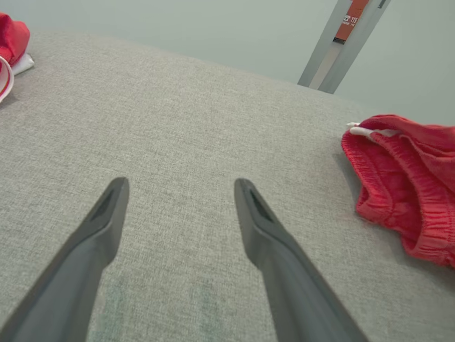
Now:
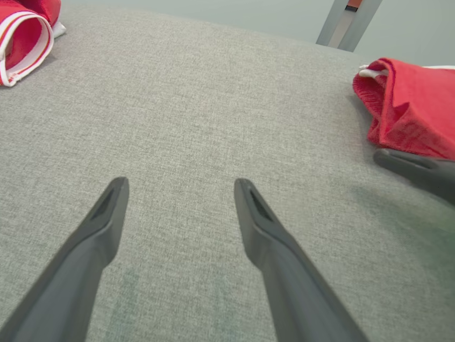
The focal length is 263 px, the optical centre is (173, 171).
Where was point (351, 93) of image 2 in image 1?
[338, 151]
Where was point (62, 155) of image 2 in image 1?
[3, 232]
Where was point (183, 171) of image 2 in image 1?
[147, 256]
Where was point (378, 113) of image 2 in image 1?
[368, 179]
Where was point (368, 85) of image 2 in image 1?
[358, 145]
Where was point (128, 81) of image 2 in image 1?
[95, 131]
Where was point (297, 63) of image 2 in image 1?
[282, 112]
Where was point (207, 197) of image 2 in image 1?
[174, 294]
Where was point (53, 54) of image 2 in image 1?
[14, 94]
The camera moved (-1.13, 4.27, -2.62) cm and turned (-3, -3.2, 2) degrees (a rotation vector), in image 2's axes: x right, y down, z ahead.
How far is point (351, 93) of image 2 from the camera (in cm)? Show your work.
Same point in image 1: (338, 151)
Lens distortion: small
Corrected for the turn = (338, 151) rotated by (3, 3.2, -2) degrees = (359, 130)
Parallax in y = 130 - 93 = 37 px
Pixels from centre = 130 - 171 = -41 px
Depth = (focal length × move down - pixels from centre × move ahead) / parallax = (263 × 4.27 - (-41) × (-2.62)) / 37 = (1123.01 - 107.42) / 37 = 1015.59 / 37 = 27.4 cm
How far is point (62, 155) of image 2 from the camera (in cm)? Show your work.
Same point in image 1: (3, 232)
Lens distortion: small
Corrected for the turn = (3, 232) rotated by (3, 3.2, -2) degrees = (27, 221)
Parallax in y = 221 - 155 = 66 px
Pixels from centre = 221 - 171 = 50 px
Depth = (focal length × move down - pixels from centre × move ahead) / parallax = (263 × 4.27 - 50 × (-2.62)) / 66 = (1123.01 - (-131)) / 66 = 1254.01 / 66 = 19.0 cm
